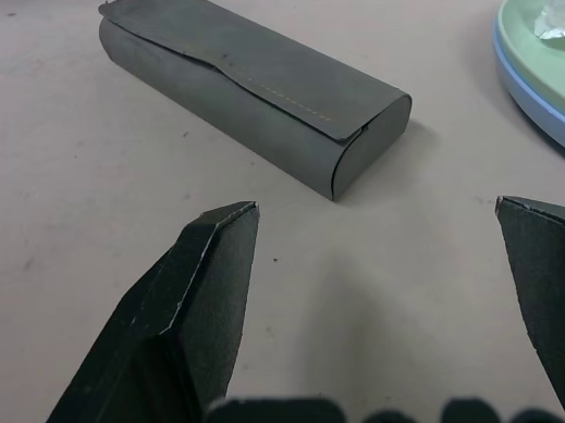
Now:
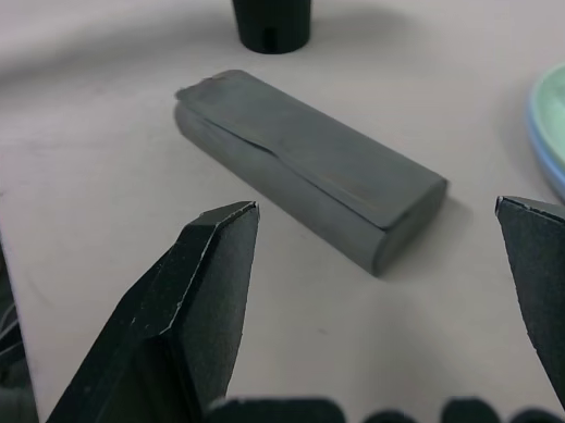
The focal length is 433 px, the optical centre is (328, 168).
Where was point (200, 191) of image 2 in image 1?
[132, 119]
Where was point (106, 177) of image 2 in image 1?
[18, 106]
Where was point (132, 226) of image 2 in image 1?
[50, 157]
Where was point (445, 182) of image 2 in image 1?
[409, 98]
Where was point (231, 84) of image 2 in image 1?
out of view
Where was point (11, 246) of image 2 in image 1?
out of view
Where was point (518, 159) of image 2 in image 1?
[483, 83]
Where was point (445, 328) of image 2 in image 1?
[410, 252]
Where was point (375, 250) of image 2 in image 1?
[332, 169]
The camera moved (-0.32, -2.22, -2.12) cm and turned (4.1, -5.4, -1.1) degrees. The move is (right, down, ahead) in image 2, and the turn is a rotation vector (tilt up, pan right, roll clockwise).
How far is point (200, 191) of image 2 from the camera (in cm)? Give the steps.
Same point in image 1: (132, 119)
Lens distortion: small
With the camera's turn undone = (132, 119) rotated by (-4.1, 5.4, 1.1) degrees = (181, 148)
Disparity in y = 148 − 191 = -43 px
Pixels from centre = 148 − 168 = -20 px
Depth = (focal length × move down − pixels from centre × move ahead) ÷ disparity = (433 × (-2.22) − (-20) × (-2.12)) ÷ (-43) = (-961.26 − 42.4) ÷ (-43) = -1003.66 ÷ (-43) = 23.3 cm
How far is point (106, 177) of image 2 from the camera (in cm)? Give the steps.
Same point in image 1: (18, 106)
Lens distortion: small
With the camera's turn undone = (18, 106) rotated by (-4.1, 5.4, 1.1) degrees = (79, 135)
Disparity in y = 135 − 177 = -42 px
Pixels from centre = 135 − 168 = -33 px
Depth = (focal length × move down − pixels from centre × move ahead) ÷ disparity = (433 × (-2.22) − (-33) × (-2.12)) ÷ (-42) = (-961.26 − 69.96) ÷ (-42) = -1031.22 ÷ (-42) = 24.6 cm
